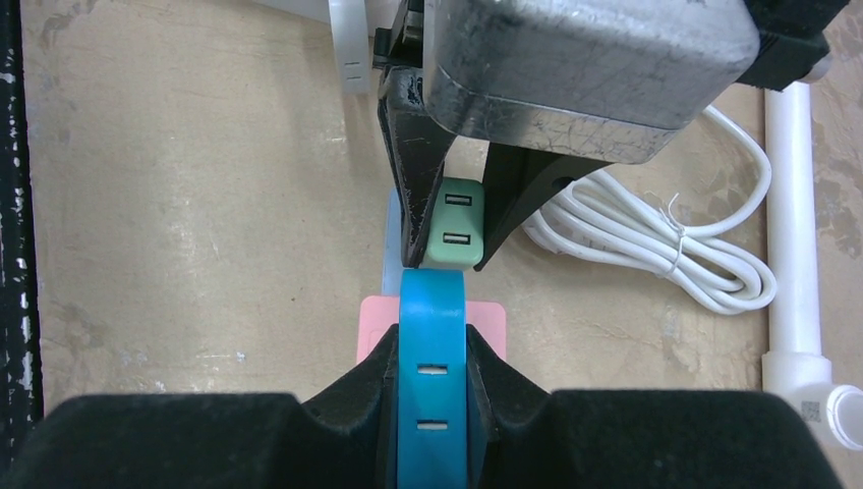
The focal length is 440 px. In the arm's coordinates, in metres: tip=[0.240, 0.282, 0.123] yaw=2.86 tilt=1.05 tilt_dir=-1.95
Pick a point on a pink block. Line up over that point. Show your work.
Pink block: at (379, 308)
Where the gripper would land: (405, 338)
Gap right in the image ~ -0.017 m
Gap up in the image ~ 0.010 m
Image right, in the arm's axes = (cos(yaw), sin(yaw)) = (cos(2.86), sin(2.86)) = (-0.961, 0.278)
Image up, in the arm's axes = (-sin(yaw), cos(yaw)) = (-0.278, -0.961)
Move = gap right * image right + gap up * image up = -0.017 * (-0.961, 0.278) + 0.010 * (-0.278, -0.961) = (0.014, -0.014) m
Target = tip + move = (0.240, 0.282) + (0.014, -0.014) = (0.254, 0.268) m
Length of the move = sqrt(0.014**2 + (-0.014)**2) = 0.01980 m
Lined up to begin with (within 0.02 m)? 0.01980 < 0.02, so yes
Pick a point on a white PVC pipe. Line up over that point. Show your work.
White PVC pipe: at (795, 367)
Where the gripper would land: (405, 338)
Gap right in the image ~ 0.228 m
Gap up in the image ~ -0.018 m
Image right, in the arm's axes = (cos(yaw), sin(yaw)) = (cos(2.86), sin(2.86)) = (-0.961, 0.278)
Image up, in the arm's axes = (-sin(yaw), cos(yaw)) = (-0.278, -0.961)
Move = gap right * image right + gap up * image up = 0.228 * (-0.961, 0.278) + (-0.018) * (-0.278, -0.961) = (-0.214, 0.081) m
Target = tip + move = (0.240, 0.282) + (-0.214, 0.081) = (0.026, 0.363) m
Length of the move = sqrt((-0.214)**2 + 0.081**2) = 0.229 m
Lined up to begin with (within 0.02 m)? 0.229 >= 0.02, so no
